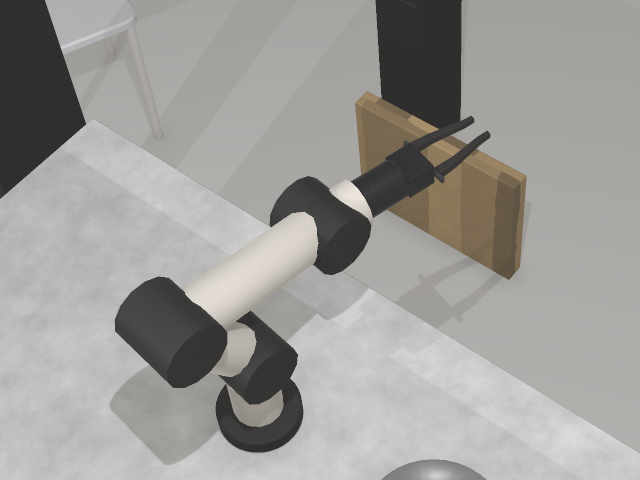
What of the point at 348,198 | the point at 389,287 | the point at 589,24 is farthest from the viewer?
the point at 589,24

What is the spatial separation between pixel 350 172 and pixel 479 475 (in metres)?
1.641

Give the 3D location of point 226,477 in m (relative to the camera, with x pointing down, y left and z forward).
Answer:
(0.373, 0.147, 2.042)

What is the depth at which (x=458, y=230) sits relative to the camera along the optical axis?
3268mm

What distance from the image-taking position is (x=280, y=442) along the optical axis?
2052mm

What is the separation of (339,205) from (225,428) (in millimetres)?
407

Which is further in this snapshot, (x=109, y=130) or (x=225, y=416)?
(x=109, y=130)

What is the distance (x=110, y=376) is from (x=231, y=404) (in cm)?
23.0

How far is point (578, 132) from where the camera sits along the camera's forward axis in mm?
3548

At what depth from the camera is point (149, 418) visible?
6.947ft

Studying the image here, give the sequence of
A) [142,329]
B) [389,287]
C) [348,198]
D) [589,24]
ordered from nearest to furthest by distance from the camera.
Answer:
[142,329], [348,198], [389,287], [589,24]

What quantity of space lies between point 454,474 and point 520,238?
1274 millimetres

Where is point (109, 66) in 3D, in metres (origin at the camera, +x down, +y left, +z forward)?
(-0.513, 0.622, 3.846)

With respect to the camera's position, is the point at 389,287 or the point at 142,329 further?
the point at 389,287

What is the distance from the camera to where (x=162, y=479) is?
204.9 cm

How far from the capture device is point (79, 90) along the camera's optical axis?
3797mm

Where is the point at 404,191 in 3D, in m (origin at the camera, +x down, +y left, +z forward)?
(-0.074, -0.130, 1.997)

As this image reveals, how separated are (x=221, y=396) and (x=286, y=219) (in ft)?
1.121

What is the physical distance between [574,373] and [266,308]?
113.3 centimetres

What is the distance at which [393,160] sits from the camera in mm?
2015

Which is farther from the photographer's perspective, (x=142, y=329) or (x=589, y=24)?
(x=589, y=24)

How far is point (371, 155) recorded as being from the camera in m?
3.299

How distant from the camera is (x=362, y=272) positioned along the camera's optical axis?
332.5 cm
